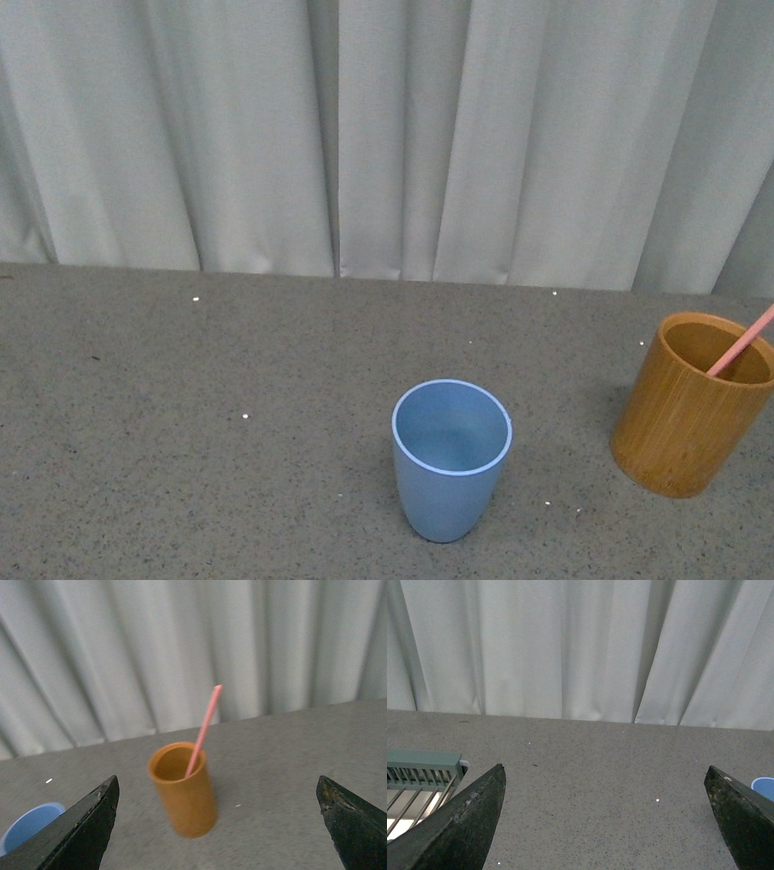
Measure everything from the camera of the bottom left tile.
The lateral offset of the holder seen at (184, 791) from the gripper fingertips is 20 millimeters to the left.
The holder seen at (184, 791) is at a depth of 316 millimeters.
For the arm to point straight at the holder seen at (184, 791), its up/down shift in the gripper's own frame is 161 millimeters down.
